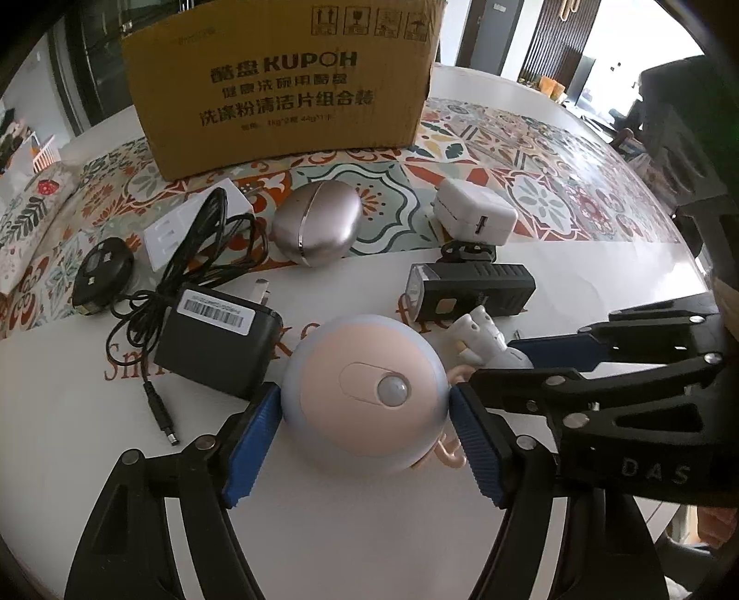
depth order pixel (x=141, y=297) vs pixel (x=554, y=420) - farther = Pixel (x=141, y=297)
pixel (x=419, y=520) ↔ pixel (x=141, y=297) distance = 18.5 centimetres
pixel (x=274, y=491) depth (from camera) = 10.6 centimetres
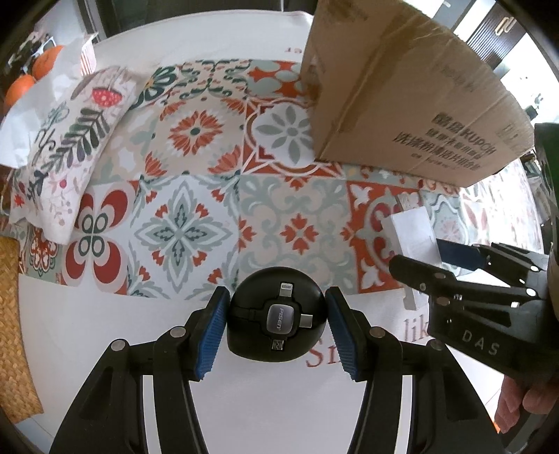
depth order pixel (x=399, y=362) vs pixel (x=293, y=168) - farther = Pixel (x=293, y=168)
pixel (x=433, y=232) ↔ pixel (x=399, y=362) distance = 13.2 centimetres
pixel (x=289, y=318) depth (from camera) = 10.2 centimetres
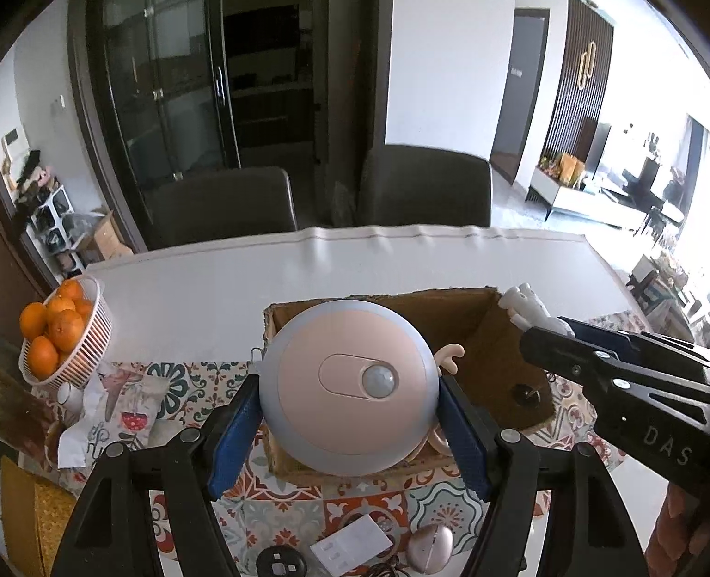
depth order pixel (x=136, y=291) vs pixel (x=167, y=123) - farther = Pixel (x=167, y=123)
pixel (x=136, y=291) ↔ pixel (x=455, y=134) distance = 143.7 centimetres
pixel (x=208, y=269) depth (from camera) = 49.8 centimetres
